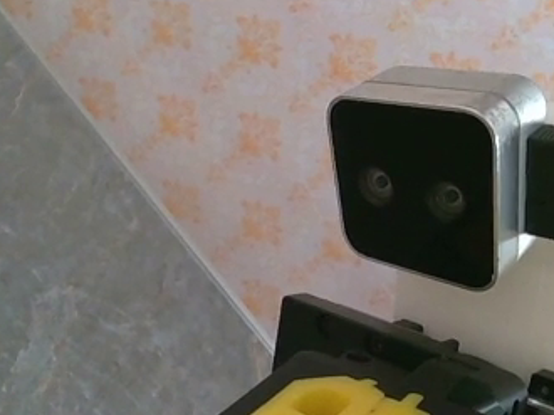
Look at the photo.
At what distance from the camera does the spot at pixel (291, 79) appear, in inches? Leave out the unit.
26.1
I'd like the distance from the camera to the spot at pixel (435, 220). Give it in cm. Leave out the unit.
14.2
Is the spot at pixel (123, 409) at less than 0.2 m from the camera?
No.
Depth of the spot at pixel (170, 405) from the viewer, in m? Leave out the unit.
0.521
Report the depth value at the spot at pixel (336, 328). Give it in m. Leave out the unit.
0.173
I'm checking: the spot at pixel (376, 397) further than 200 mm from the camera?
No.
